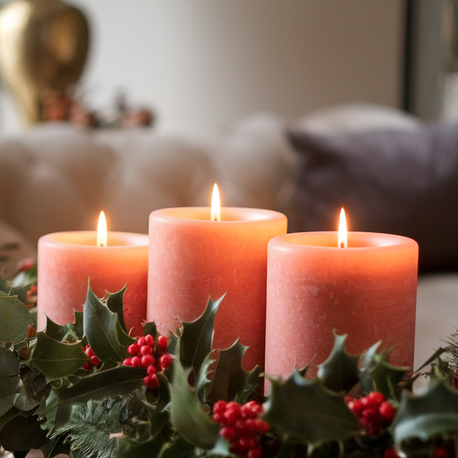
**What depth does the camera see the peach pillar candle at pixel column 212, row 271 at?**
80.5 cm

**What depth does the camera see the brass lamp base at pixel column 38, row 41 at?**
247.2 cm

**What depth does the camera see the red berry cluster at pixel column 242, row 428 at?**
67.9 cm

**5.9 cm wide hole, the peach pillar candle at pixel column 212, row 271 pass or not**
Nope

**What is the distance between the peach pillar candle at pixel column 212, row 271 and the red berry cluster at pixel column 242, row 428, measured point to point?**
14.9 cm

